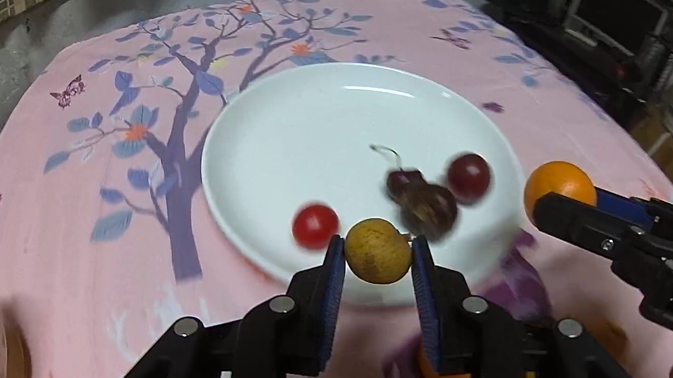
Q: Wider than 0.0098 m? I mean the small yellow-green fruit seen at (x=377, y=251). Answer yes or no.
A: Yes.
Q: The white oval plate and the monitor: which of them is farther from the lens? Reply in plain English.
A: The monitor is further away.
Q: Depth-wise, which is further back, the red cherry tomato or the dark red plum? Reply in plain English.
A: The dark red plum is more distant.
Q: Which is the more distant of the dark wrinkled fruit seen at (x=425, y=210) and the small yellow-green fruit seen at (x=377, y=251)? Reply in plain English.
A: The dark wrinkled fruit is deeper.
